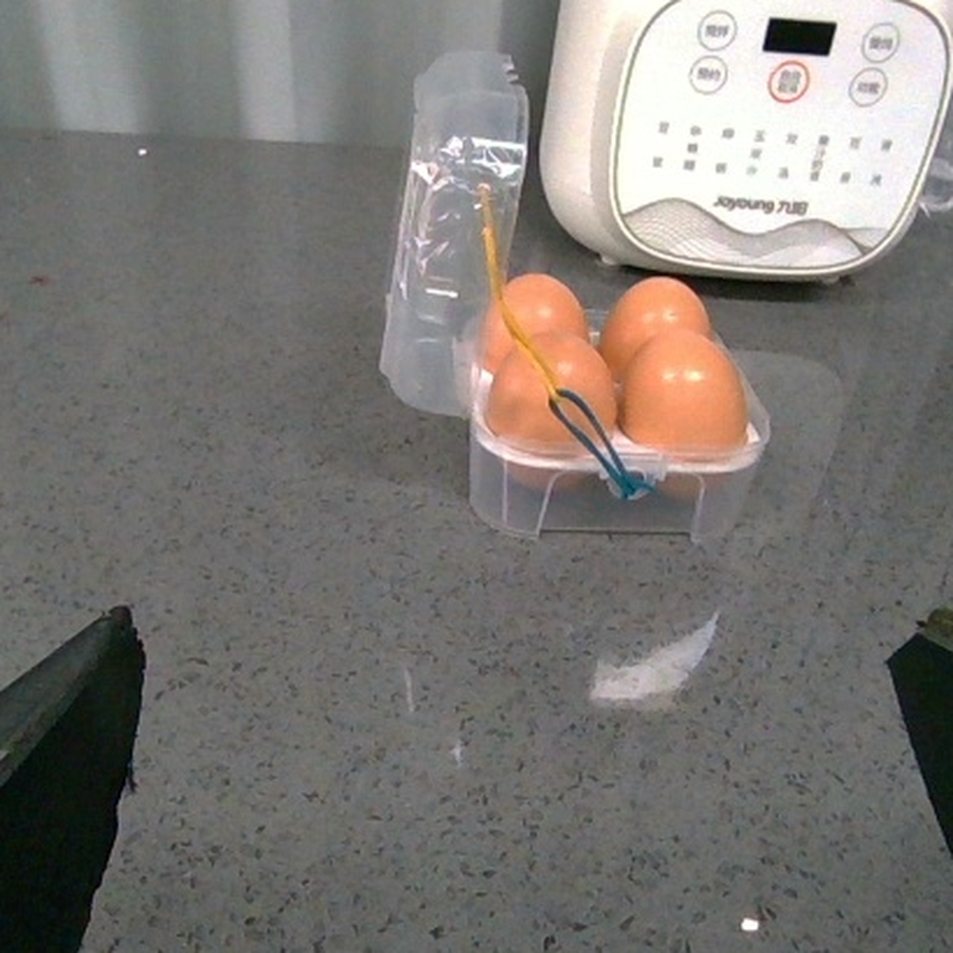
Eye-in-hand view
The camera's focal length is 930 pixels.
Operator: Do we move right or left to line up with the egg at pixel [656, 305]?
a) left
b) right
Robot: b) right
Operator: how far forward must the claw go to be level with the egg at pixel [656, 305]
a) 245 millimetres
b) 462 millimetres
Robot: a) 245 millimetres
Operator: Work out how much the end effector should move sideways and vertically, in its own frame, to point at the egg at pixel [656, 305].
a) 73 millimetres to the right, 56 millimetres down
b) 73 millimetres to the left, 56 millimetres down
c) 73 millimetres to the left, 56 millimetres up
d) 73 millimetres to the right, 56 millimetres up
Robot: a) 73 millimetres to the right, 56 millimetres down
